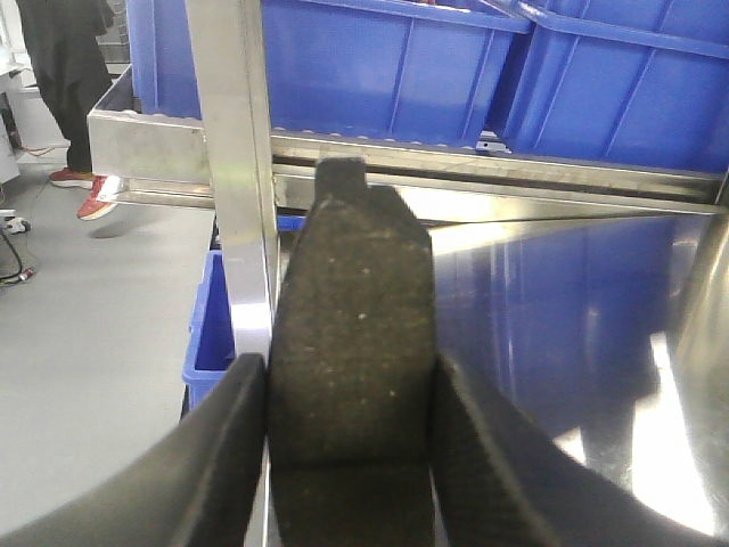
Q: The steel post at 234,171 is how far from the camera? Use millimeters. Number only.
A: 585
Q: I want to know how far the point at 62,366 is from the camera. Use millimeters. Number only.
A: 1517
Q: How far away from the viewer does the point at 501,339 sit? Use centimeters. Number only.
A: 49.0
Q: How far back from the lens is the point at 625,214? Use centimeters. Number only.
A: 69.4
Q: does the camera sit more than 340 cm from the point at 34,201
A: no
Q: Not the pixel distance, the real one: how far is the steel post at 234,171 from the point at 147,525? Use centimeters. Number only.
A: 54.6
